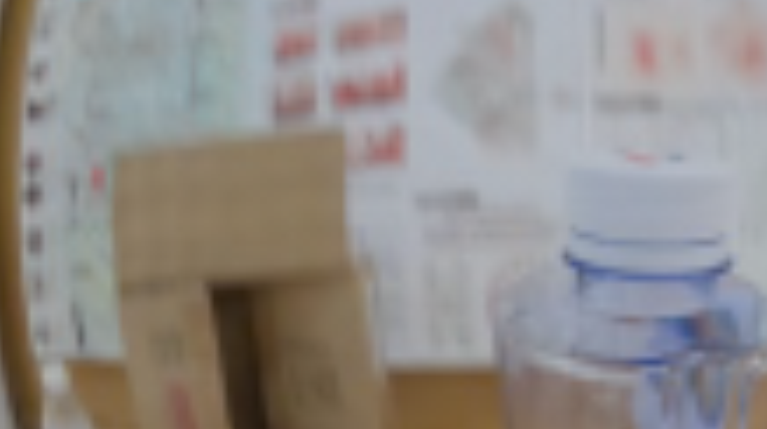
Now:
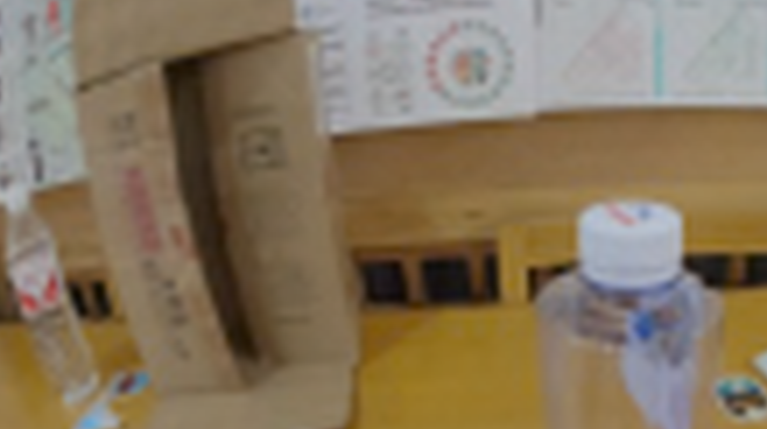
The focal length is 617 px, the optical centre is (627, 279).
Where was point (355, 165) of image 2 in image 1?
[413, 401]
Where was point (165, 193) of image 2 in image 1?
[213, 419]
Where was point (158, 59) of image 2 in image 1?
[204, 279]
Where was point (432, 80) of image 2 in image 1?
[493, 317]
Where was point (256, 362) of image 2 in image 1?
out of view
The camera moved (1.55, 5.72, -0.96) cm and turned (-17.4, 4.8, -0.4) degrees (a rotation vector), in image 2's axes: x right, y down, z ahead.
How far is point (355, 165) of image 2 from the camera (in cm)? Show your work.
In image 1: (413, 401)
Lens distortion: too large to triangulate
Estimated depth ~ 60.8 cm
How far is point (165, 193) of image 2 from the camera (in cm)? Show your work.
In image 1: (213, 419)
Lens distortion: too large to triangulate
Estimated depth ~ 37.6 cm
